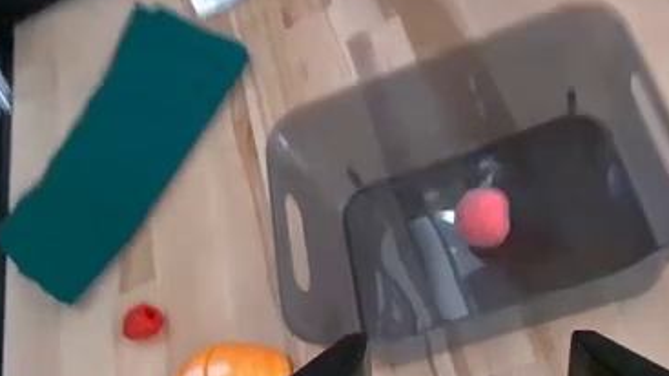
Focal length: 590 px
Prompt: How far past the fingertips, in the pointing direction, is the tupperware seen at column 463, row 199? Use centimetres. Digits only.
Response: 23.5

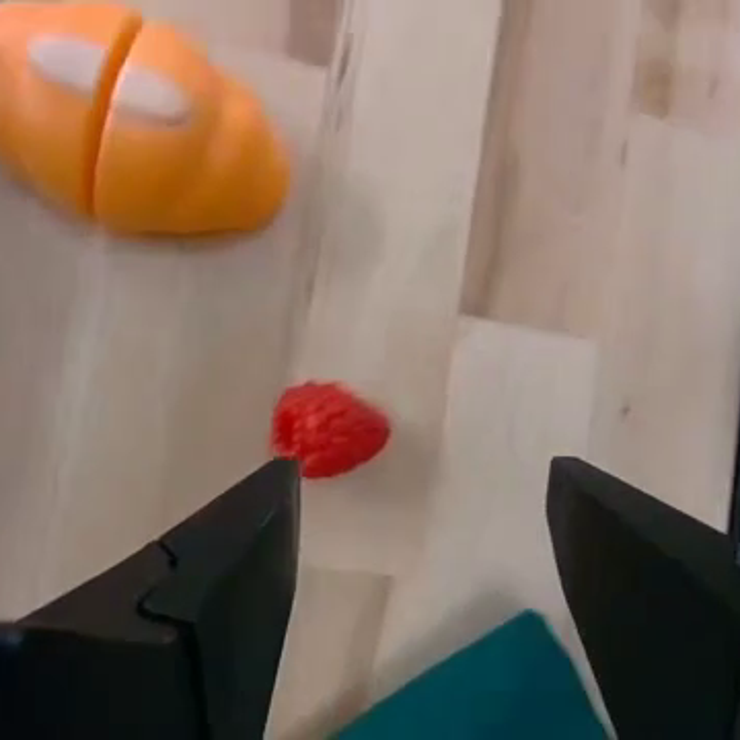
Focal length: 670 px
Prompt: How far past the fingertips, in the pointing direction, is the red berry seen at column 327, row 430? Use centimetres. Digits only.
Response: 4.1

